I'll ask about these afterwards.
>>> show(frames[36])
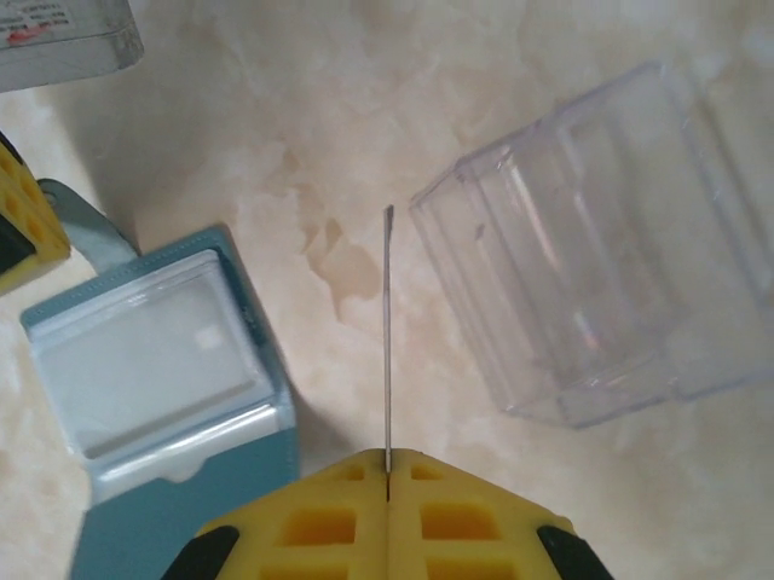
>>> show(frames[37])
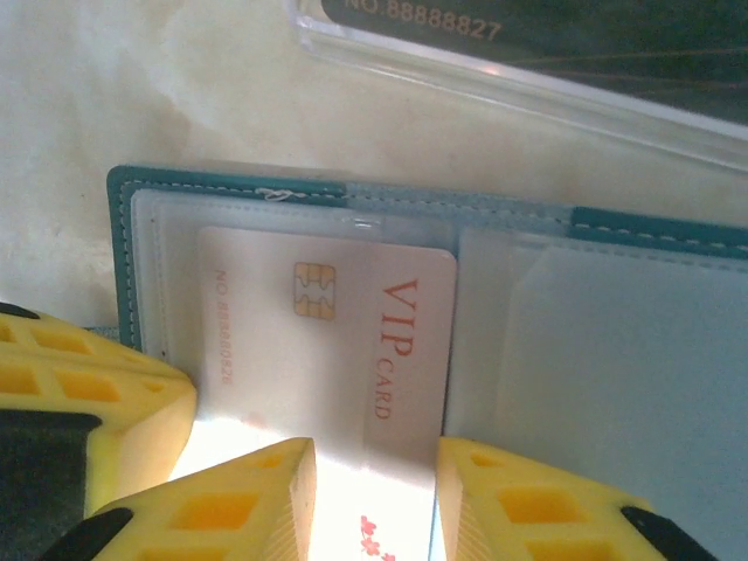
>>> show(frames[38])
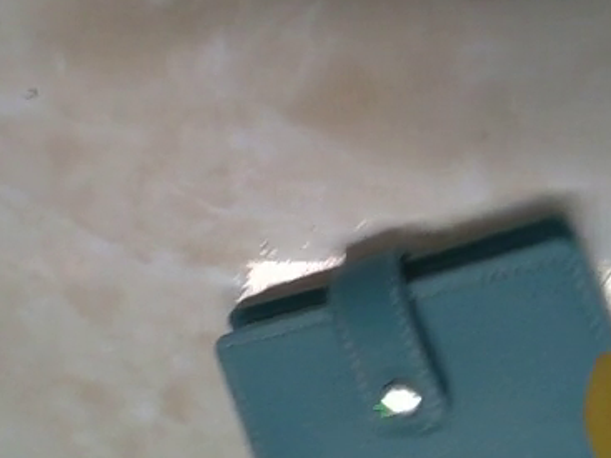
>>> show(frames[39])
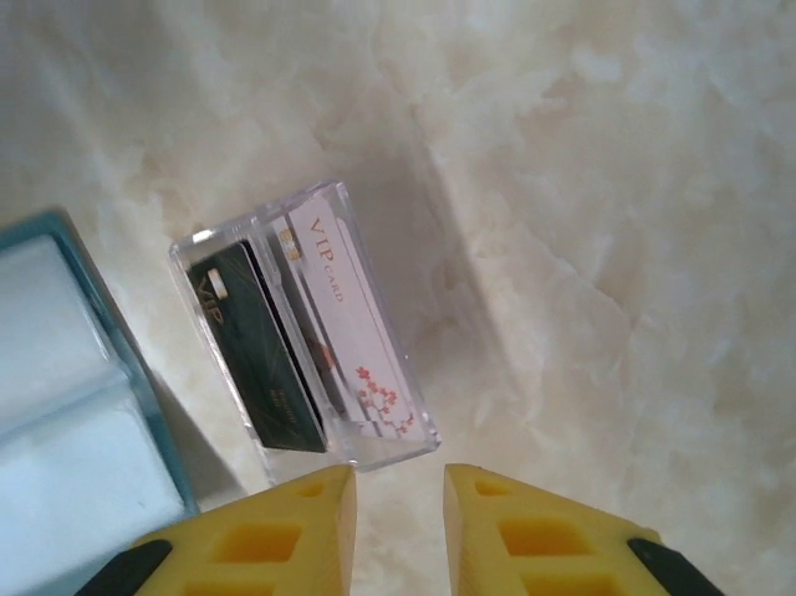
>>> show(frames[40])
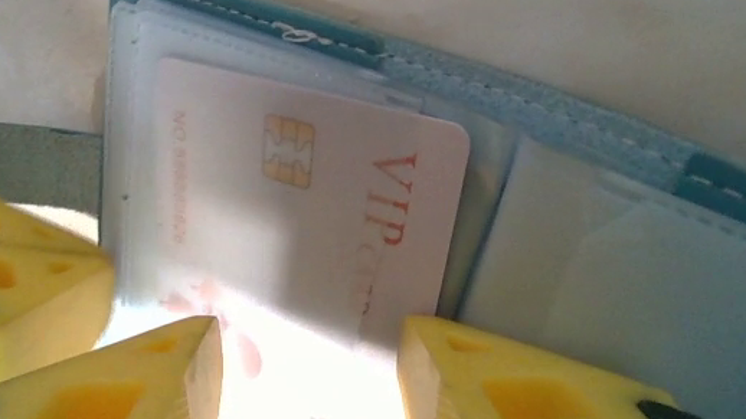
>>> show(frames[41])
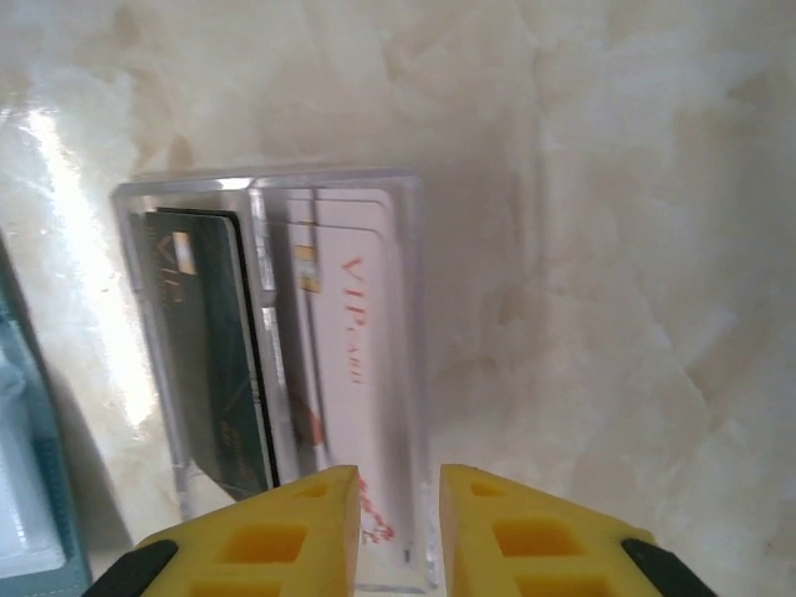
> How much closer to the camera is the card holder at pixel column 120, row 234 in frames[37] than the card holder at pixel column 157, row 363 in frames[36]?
100 mm
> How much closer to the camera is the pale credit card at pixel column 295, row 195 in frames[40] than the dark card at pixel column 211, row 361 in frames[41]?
33 mm
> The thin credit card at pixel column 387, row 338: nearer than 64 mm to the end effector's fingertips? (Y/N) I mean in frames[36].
N
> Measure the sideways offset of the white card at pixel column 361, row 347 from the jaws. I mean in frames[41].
left: 9 mm
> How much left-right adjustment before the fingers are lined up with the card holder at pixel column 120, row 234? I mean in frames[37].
left: 60 mm
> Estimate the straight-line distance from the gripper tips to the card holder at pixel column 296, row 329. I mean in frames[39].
93 mm
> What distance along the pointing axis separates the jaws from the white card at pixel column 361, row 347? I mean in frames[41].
27 mm
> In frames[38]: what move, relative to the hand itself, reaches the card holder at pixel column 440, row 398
right: 43 mm, down: 61 mm and forward: 53 mm
